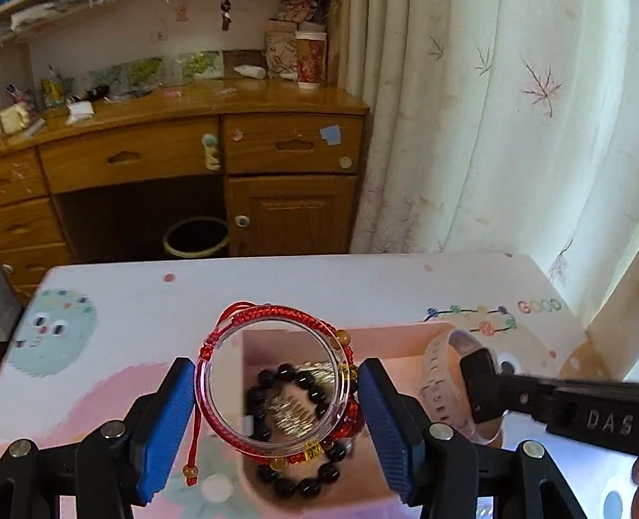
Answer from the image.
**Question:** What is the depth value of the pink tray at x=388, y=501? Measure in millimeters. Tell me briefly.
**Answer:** About 153 mm.

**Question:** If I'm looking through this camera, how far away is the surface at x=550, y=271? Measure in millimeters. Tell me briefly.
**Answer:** 394 mm, roughly.

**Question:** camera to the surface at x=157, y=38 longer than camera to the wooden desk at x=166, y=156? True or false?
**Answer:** true

